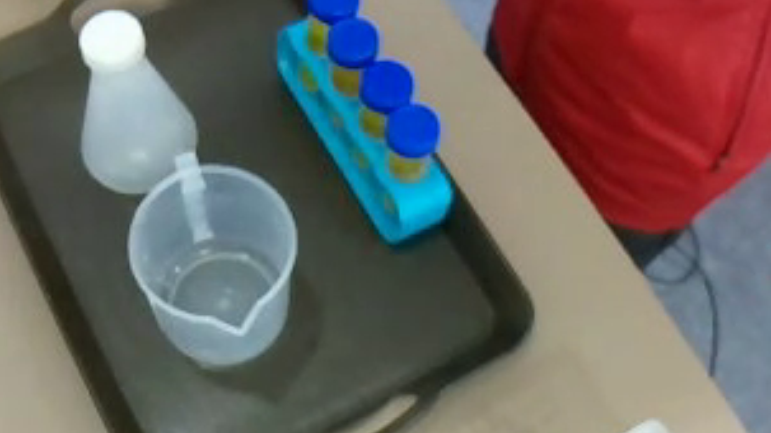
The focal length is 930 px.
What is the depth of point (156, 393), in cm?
59.6
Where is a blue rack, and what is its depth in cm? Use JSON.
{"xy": [400, 210], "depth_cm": 60.3}
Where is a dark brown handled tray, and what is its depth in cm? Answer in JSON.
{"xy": [390, 324], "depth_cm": 62.7}
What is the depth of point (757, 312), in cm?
165.2
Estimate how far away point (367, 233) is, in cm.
65.0
